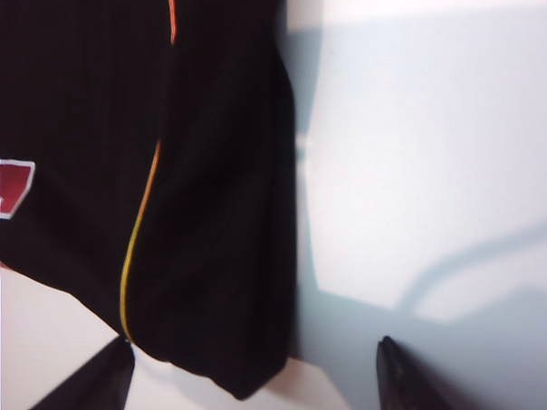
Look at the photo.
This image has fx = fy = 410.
Q1. From the jaws, how far left or right is the black cloth at <230, 217>? A rough figure will do.
A1. 11 millimetres left.

Q2. What's the tool-frame vertical offset between the gripper's line and the black cloth at <230, 217>? A rough figure will do.
A2. 12 millimetres up.

Q3. How far does the arm still need to advance before the fingertips are even with the black cloth at <230, 217>? A rough figure will do.
A3. 37 millimetres.

